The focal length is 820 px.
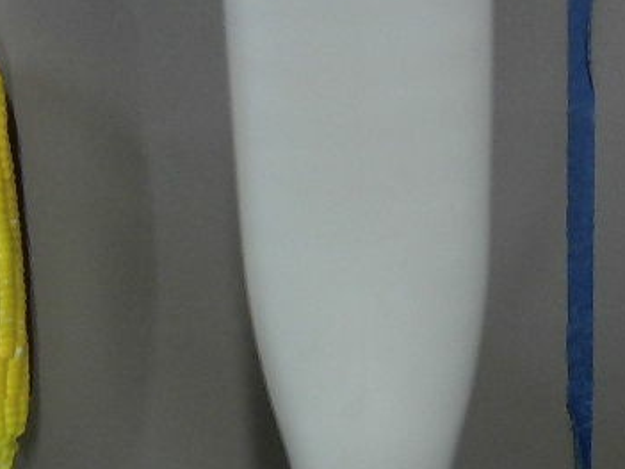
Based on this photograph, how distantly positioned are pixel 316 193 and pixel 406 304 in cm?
2.0

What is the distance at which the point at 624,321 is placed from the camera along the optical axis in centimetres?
31.5

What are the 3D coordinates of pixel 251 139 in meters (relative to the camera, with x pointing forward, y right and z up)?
(0.117, -0.009, 0.013)

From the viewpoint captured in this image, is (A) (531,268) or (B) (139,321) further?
(B) (139,321)

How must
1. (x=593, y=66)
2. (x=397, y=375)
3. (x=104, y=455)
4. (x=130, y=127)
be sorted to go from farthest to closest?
(x=104, y=455) > (x=130, y=127) > (x=593, y=66) > (x=397, y=375)

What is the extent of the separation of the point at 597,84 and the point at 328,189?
0.220 m

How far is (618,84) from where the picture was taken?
303 mm

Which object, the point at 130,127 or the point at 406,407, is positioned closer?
the point at 406,407

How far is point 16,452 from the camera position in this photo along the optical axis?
35.3cm

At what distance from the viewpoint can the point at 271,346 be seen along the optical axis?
12.3cm

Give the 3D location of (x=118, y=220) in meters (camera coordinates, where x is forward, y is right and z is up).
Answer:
(0.332, -0.079, 0.006)

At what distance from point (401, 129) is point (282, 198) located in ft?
0.063

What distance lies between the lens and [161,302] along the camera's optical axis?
0.335m

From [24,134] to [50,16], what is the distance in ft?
0.156

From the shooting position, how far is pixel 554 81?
0.305 meters

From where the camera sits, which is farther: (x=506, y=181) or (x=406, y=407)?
(x=506, y=181)

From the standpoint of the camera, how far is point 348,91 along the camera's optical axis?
0.112m

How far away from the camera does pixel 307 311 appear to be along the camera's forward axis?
119mm

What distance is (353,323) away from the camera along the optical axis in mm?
117

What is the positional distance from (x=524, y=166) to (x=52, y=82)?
186mm

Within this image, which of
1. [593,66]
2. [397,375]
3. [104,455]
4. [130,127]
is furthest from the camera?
[104,455]

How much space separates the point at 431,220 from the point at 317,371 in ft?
0.090

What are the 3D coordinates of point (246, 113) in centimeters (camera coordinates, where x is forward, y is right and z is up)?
(11.7, -0.9, 1.7)
